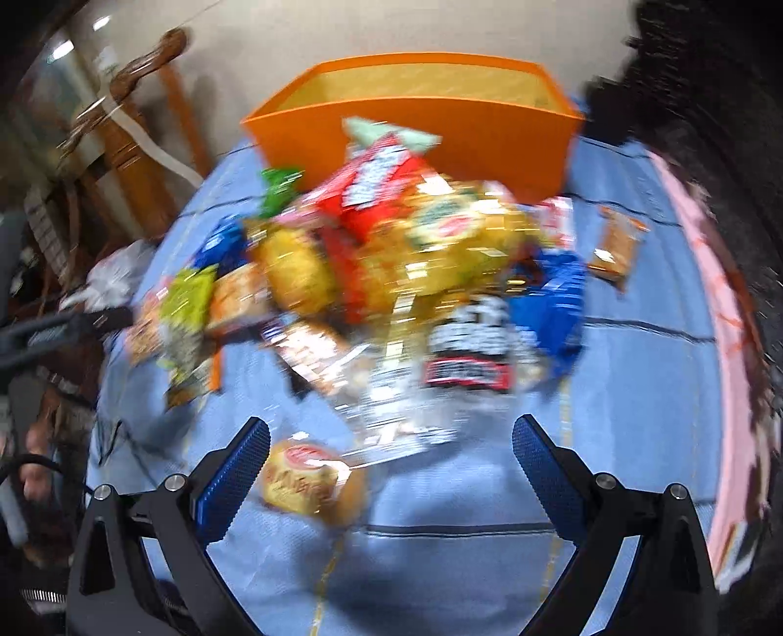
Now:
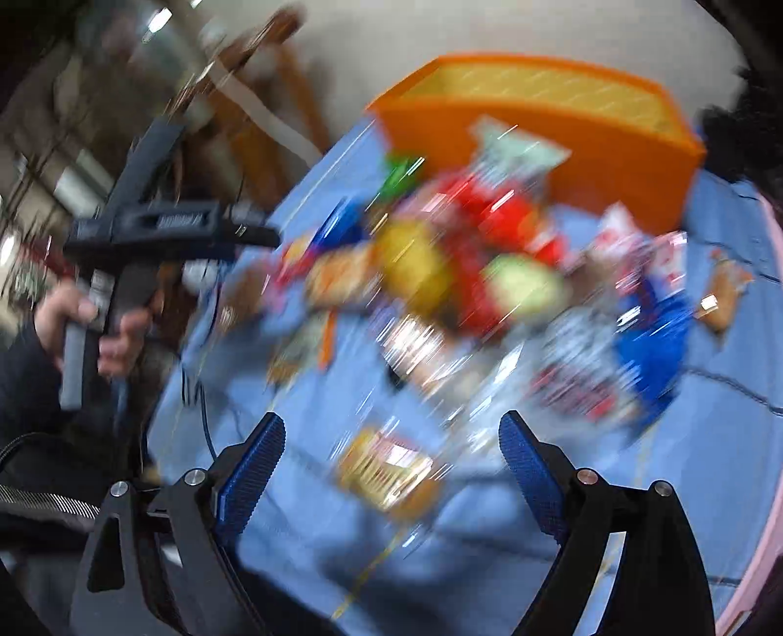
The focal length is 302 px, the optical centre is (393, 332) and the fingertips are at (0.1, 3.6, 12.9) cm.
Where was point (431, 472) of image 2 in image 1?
[351, 473]
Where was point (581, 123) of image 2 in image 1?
[455, 109]
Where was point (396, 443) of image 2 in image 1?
[310, 452]
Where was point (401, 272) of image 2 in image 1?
[282, 279]
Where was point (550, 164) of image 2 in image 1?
[424, 152]
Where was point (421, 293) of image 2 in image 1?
[305, 297]
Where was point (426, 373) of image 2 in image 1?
[321, 375]
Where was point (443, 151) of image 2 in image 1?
[321, 155]
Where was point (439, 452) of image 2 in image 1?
[355, 451]
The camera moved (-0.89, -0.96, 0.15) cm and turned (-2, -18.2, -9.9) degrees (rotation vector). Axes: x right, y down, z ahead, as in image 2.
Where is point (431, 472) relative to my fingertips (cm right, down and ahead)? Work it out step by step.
In image 1: (351, 473)
Lens distortion: too large to triangulate
Estimated depth ≈ 19.6 cm
Right of the camera ≈ 2.7 cm
Down from the camera ≈ 9.9 cm
From the fingertips = (right, down, depth) - fingertips = (2.7, 9.9, 19.6) - (0.1, 3.6, 12.9) = (2.6, 6.3, 6.7) cm
Between the fingers? no
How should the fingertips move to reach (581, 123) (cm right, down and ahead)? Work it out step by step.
In image 1: (455, 109)
Lens distortion: too large to triangulate
Estimated depth ≈ 15.5 cm
Right of the camera ≈ 14.4 cm
Down from the camera ≈ -16.1 cm
From the fingertips = (right, down, depth) - fingertips = (14.4, -16.1, 15.5) - (0.1, 3.6, 12.9) = (14.3, -19.7, 2.6) cm
Between the fingers? no
